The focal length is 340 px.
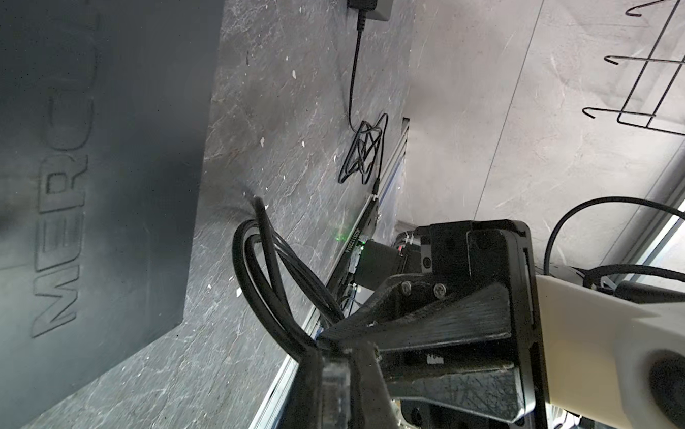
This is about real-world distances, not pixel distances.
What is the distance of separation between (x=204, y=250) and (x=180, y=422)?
104 millimetres

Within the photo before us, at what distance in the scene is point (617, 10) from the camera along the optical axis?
0.457 m

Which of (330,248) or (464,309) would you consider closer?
(464,309)

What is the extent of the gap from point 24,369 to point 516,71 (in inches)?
25.48

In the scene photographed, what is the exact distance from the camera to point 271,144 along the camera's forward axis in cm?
22.4

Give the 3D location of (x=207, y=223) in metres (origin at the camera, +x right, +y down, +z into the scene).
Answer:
(-0.073, 0.004, 0.186)

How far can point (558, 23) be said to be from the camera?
1.615ft

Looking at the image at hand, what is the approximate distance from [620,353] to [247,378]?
0.257m

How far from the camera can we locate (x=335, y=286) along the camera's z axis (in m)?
0.442

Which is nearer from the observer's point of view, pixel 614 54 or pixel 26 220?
pixel 26 220

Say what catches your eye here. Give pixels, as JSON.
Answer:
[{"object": "clear plug", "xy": [336, 392]}]

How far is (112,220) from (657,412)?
171 mm

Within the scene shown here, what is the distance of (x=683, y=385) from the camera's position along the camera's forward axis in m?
0.103

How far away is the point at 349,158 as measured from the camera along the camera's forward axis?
36.7 centimetres

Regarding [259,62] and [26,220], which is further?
[259,62]

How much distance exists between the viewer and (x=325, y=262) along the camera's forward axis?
408 millimetres

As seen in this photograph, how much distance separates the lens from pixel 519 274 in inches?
6.18

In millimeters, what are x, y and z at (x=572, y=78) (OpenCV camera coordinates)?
(365, -203, 530)
